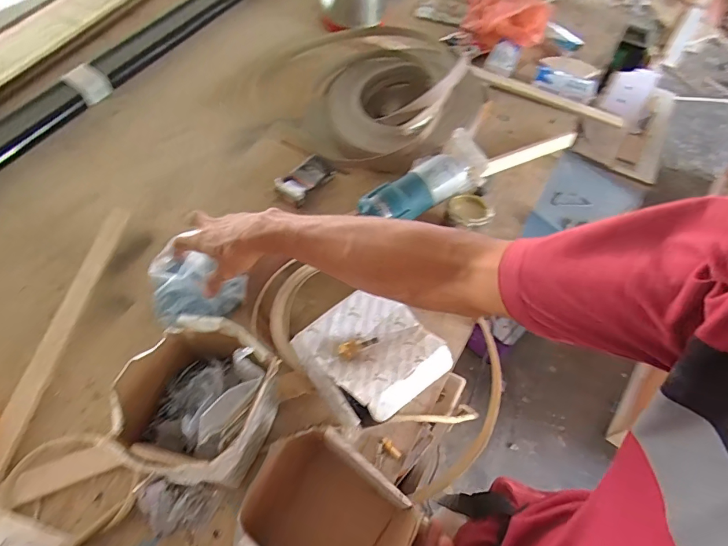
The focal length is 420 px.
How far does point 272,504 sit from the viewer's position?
19.17 inches

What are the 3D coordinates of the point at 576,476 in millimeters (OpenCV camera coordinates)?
(615, 592, 1226)

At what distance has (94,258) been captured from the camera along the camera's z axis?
60.9cm

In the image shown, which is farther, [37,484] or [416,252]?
[37,484]

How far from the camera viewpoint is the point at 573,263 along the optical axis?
0.906 ft

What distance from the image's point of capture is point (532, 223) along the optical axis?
930mm

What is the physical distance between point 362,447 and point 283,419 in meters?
0.11

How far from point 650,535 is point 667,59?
104.91 inches

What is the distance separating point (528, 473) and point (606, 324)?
113.5cm

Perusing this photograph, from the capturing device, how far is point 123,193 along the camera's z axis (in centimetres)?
70.5

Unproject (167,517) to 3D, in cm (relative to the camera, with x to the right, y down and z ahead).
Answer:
(-21.6, 27.0, 46.5)

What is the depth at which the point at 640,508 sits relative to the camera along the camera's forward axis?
0.30 m

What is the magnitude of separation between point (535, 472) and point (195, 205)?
45.46 inches

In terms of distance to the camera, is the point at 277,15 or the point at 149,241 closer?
the point at 149,241

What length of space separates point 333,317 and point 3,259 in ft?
1.71

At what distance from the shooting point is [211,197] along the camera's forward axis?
2.358 feet

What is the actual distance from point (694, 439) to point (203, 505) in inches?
18.45

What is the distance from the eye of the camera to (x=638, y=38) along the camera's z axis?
59.07 inches

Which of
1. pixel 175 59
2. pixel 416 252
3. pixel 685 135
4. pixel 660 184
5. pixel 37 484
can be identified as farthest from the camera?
pixel 685 135

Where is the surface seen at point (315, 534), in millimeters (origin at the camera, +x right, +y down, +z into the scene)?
(-56, 298, 480)

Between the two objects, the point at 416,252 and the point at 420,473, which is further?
the point at 420,473

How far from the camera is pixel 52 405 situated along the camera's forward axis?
0.53m

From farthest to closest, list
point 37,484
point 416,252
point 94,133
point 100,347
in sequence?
point 94,133 → point 100,347 → point 37,484 → point 416,252
